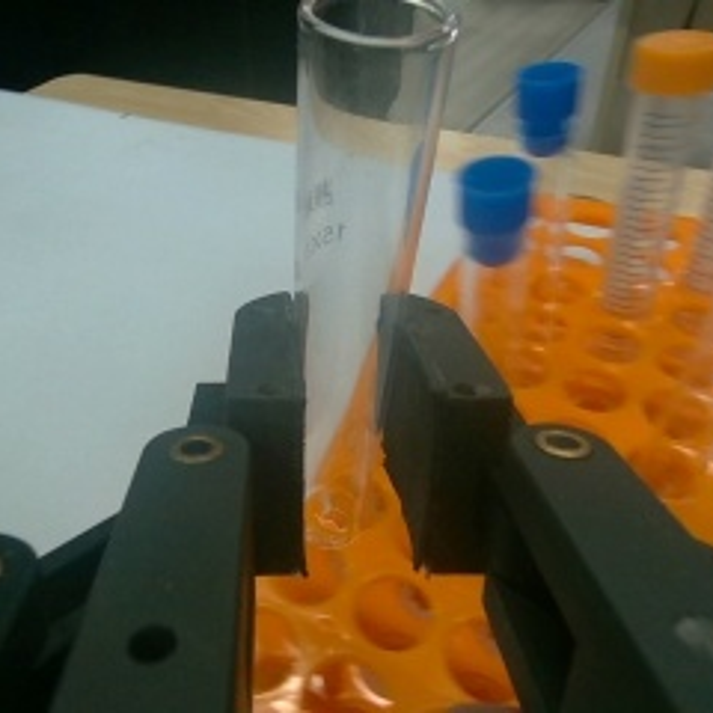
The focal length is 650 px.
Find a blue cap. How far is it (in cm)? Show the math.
Pixel: (551, 81)
Edges: (549, 63), (549, 152)
Span in pixels = 152 - 63 = 89 px
Real span: about 2.2 cm
Distance from the camera = focal length * real span / span in pixels = 650 * 2.2 / 89 = 16.1 cm
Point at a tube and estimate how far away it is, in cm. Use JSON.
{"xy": [675, 54], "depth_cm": 16.3}
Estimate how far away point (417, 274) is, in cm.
32.2
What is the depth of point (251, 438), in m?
0.077
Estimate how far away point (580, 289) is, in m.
0.227
